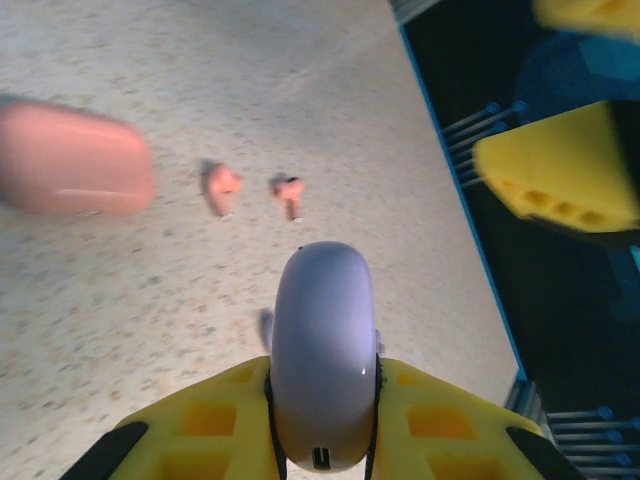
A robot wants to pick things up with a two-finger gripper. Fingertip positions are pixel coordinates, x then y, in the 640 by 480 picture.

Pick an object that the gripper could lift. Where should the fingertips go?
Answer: [[192, 190], [248, 186]]

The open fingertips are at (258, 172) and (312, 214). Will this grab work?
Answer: No

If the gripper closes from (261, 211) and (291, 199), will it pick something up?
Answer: No

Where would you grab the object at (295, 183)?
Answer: [[271, 217], [300, 175]]

